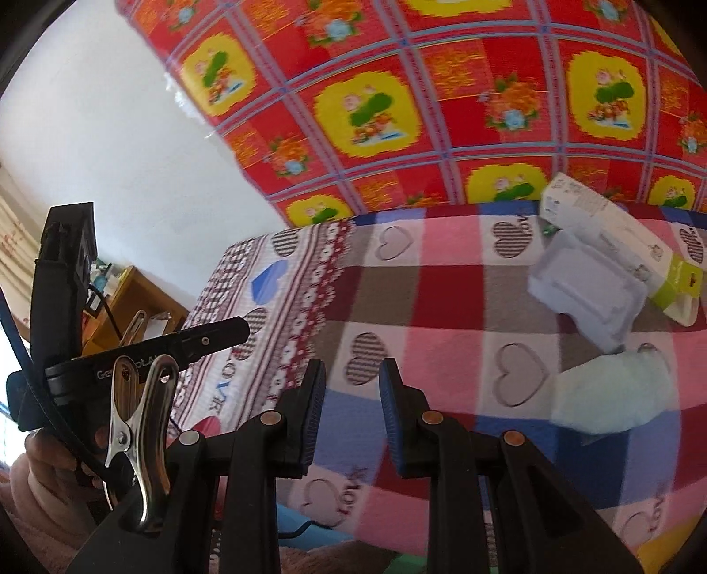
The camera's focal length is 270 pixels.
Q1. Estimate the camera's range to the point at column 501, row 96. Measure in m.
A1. 0.195 m

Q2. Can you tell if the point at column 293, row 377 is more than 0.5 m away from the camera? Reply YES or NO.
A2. NO

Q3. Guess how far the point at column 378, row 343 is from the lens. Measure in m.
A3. 0.275 m

